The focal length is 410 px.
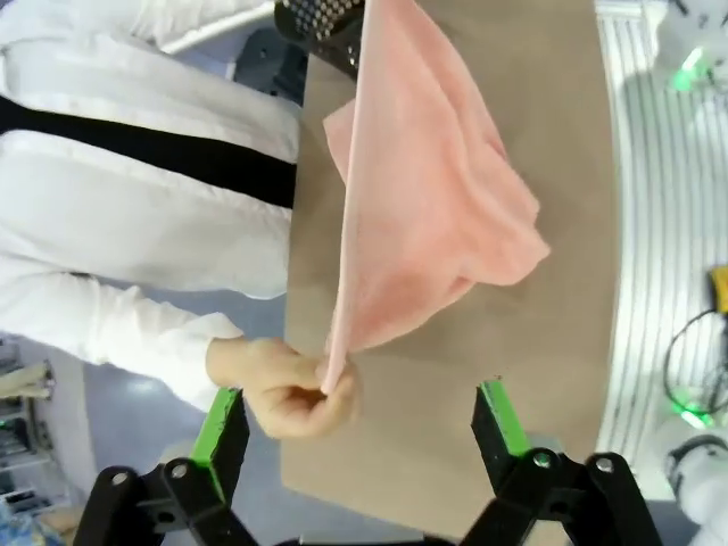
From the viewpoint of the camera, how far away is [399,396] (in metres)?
0.704

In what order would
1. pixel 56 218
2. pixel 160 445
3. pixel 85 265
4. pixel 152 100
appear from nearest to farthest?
pixel 56 218 < pixel 85 265 < pixel 152 100 < pixel 160 445

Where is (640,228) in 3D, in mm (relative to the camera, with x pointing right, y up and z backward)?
(524, 96, -648)

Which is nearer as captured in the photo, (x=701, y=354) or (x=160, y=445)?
(x=701, y=354)

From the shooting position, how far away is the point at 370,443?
0.729 m

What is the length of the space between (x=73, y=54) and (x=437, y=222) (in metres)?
0.565

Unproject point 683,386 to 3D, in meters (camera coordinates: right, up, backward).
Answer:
(0.609, -0.203, -0.595)

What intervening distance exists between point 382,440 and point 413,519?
0.563ft

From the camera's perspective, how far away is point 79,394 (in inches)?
113.60

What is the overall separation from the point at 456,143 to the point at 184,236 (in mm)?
426

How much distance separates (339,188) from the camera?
0.770 meters

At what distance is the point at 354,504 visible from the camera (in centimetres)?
74.1

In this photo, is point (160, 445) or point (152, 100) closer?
point (152, 100)

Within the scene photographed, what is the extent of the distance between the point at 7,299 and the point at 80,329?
0.367ft

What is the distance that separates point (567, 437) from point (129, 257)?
73.0 centimetres

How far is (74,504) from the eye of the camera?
3182 millimetres

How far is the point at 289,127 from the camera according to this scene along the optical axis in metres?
0.806

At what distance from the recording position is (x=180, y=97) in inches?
22.77

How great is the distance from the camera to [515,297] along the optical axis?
624 millimetres

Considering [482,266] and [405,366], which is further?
[405,366]

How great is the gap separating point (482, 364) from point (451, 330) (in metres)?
0.078

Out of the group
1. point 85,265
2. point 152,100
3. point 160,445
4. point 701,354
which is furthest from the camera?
point 160,445

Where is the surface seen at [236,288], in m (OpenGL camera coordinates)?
(-0.240, -0.017, -0.762)
